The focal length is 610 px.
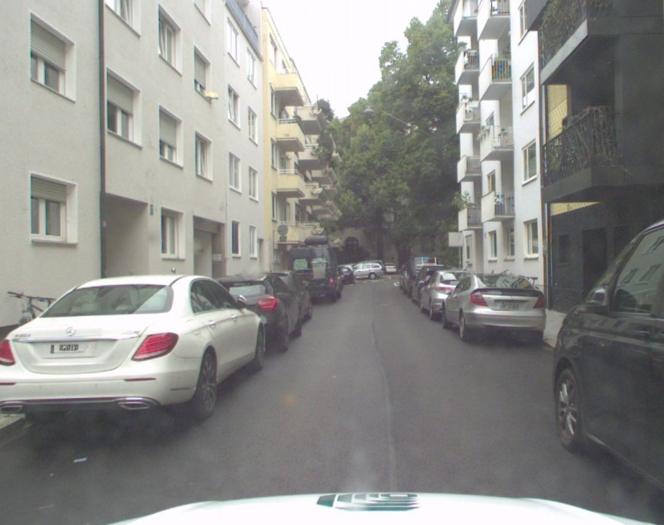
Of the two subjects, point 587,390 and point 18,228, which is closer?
point 587,390

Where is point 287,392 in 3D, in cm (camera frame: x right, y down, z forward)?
(-54, 157, 751)

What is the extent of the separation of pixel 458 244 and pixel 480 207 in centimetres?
638

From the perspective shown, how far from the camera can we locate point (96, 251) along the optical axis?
13.4 meters

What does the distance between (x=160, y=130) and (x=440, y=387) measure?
1282cm

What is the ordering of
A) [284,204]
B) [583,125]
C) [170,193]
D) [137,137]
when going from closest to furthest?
1. [583,125]
2. [137,137]
3. [170,193]
4. [284,204]

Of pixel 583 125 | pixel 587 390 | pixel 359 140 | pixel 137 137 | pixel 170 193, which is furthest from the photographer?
pixel 359 140

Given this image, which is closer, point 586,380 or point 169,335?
point 586,380

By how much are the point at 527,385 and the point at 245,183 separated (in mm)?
21496

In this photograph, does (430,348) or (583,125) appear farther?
(583,125)

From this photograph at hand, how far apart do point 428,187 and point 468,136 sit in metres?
9.92

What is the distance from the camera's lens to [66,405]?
17.7 feet

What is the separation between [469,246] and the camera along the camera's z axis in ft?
121

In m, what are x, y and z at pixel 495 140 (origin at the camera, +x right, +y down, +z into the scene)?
(7.37, -5.35, 27.17)

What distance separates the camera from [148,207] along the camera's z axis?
16361 mm

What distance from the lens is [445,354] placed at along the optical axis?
10573 mm

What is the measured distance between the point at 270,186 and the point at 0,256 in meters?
22.9

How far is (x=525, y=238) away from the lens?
22670mm

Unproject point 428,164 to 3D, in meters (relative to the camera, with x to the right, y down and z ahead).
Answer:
(6.49, -6.43, 40.69)

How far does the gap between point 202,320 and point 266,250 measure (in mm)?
25658

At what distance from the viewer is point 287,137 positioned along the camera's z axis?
34.5 m

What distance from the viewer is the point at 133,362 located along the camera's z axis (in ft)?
17.9

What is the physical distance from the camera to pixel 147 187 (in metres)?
16.3
